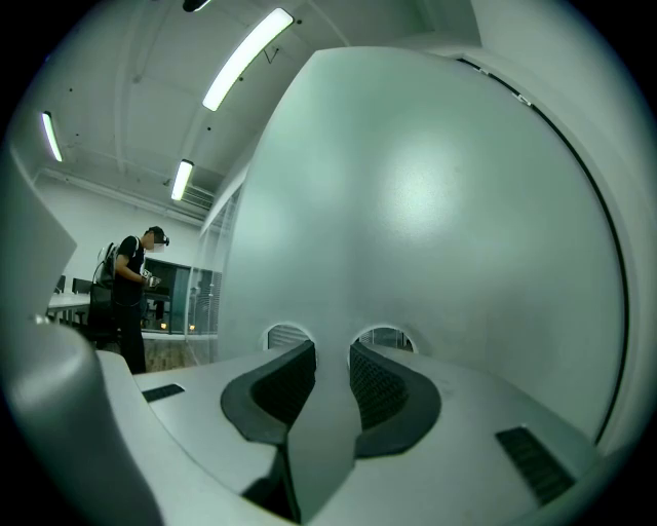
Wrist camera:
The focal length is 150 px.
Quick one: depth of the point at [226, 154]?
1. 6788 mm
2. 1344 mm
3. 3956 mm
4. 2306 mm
4
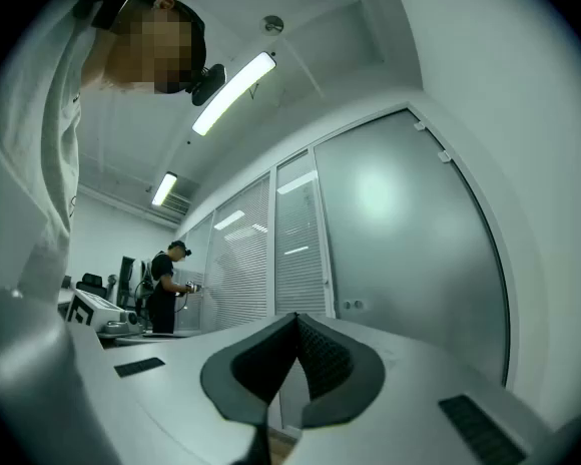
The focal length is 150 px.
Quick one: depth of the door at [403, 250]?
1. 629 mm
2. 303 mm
1
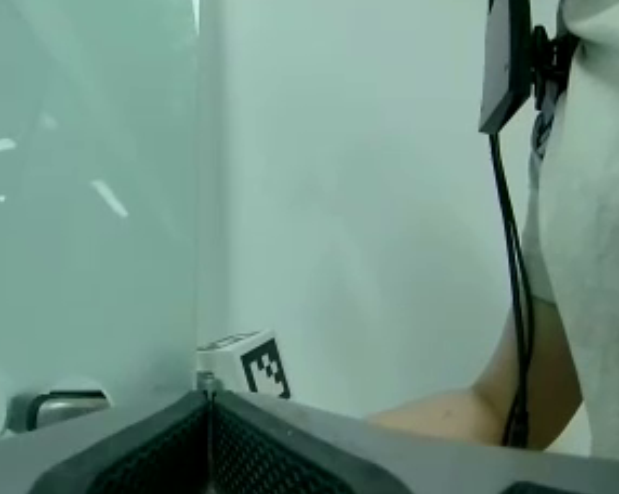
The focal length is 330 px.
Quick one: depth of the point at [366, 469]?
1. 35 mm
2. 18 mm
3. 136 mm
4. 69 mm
4
